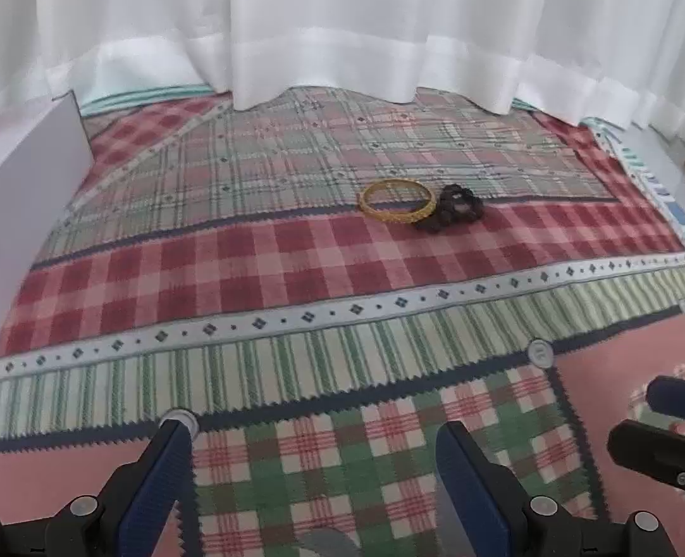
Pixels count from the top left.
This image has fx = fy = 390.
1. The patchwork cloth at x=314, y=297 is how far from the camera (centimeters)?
26.6 centimeters.
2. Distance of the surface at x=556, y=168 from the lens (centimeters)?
42.6 centimeters.
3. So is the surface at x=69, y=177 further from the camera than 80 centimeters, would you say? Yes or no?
No.
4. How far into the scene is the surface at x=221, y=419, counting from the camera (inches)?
8.0 inches.
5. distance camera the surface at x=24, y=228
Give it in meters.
0.252 meters.
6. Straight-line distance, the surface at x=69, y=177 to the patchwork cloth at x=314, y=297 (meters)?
0.285 meters.
